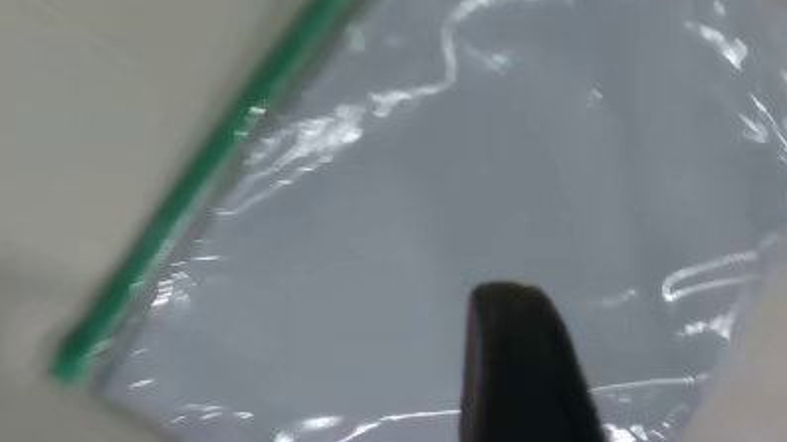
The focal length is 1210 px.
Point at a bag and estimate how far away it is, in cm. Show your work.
Location: (488, 159)
Edge pixels: (278, 42), (722, 351)
Size in the image = √((722 - 278)² + (351 - 42)²) = 541 px
Actual size ≈ 23.3 cm
Distance = focal length × actual size / size in the image = 1210 × 23.3 / 541 = 52.1 cm
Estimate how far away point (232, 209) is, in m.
0.483
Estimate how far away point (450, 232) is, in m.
0.501
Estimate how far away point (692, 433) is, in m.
0.516
